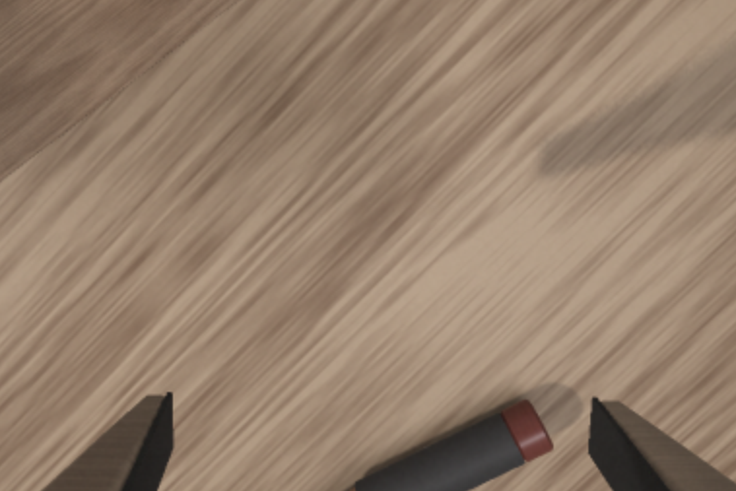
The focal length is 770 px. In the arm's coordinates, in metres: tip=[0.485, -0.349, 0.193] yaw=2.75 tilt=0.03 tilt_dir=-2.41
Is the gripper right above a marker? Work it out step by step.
Marker: at (424, 480)
Spot straight below the gripper: (352, 267)
Offset right in the image ≈ 0.024 m
Offset up in the image ≈ -0.065 m
Image right, in the arm's axes = (cos(yaw), sin(yaw)) = (cos(2.75), sin(2.75)) = (-0.924, 0.382)
Image up, in the arm's axes = (-sin(yaw), cos(yaw)) = (-0.382, -0.924)
Move = offset right * image right + offset up * image up = 0.024 * (-0.924, 0.382) + (-0.065) * (-0.382, -0.924) = (0.003, 0.069) m
New position = tip + move = (0.485, -0.349) + (0.003, 0.069) = (0.488, -0.280) m
Length of the move = sqrt(0.003^2 + 0.069^2) = 0.069 m
Lined up (within 0.02 m)? 0.069 >= 0.02, so no
